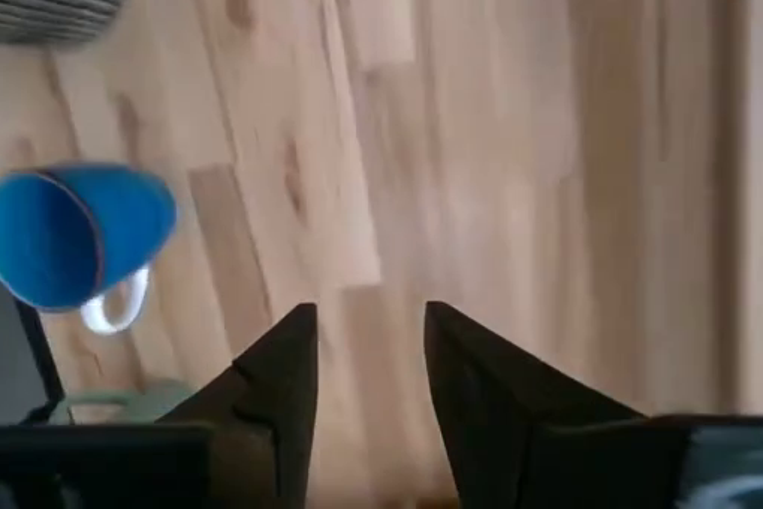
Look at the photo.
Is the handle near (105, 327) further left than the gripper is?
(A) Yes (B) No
(A)
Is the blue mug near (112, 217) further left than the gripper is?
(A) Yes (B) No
(A)
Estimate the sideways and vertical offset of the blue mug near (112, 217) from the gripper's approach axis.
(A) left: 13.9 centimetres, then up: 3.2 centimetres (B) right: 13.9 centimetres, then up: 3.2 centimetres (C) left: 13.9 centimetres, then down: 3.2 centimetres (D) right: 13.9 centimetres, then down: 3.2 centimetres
(C)
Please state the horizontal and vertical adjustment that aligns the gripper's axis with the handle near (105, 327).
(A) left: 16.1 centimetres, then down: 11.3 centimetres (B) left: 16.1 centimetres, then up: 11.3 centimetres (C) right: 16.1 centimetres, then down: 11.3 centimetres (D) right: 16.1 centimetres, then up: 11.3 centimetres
(A)
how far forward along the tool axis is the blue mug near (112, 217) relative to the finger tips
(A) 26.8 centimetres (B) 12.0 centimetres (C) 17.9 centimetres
(C)
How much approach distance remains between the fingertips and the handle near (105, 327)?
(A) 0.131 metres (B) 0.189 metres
(B)
